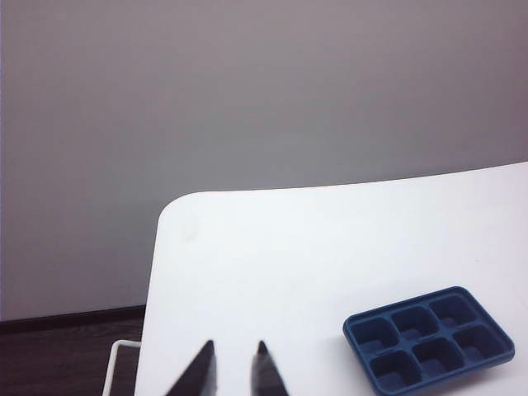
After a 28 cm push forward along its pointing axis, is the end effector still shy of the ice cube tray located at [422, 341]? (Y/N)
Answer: N
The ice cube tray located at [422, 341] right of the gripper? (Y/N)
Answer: Y
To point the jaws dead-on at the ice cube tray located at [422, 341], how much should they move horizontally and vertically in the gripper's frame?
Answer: right 12.1 cm, down 15.1 cm
